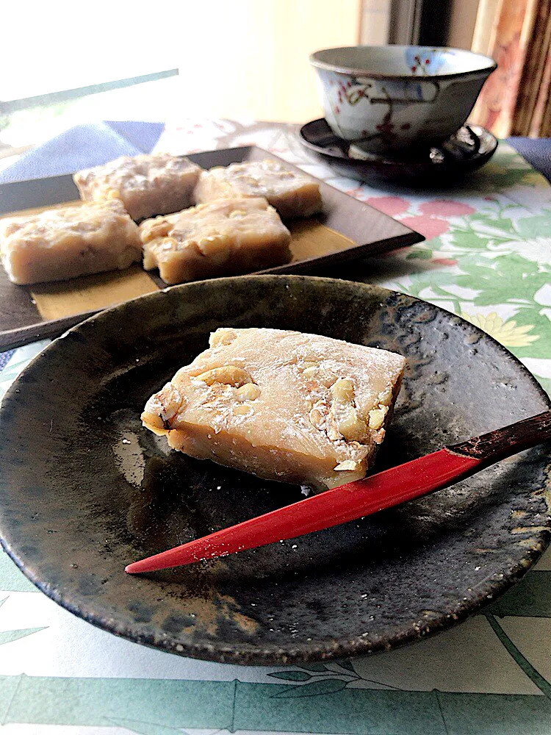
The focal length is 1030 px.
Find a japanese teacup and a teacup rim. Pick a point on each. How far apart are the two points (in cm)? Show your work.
Japanese teacup: at (398, 92), depth ≈ 57.4 cm
Teacup rim: at (411, 76), depth ≈ 56.4 cm
Difference across the image ≈ 0.9 cm
Depth difference = 57.4 - 56.4 = 1.0 cm
Total distance = √(difference across the image² + depth difference²) = √(0.9² + 1.0²) = 1.3 cm
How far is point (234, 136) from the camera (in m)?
0.70
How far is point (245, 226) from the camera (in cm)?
52.6
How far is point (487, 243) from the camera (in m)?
0.56
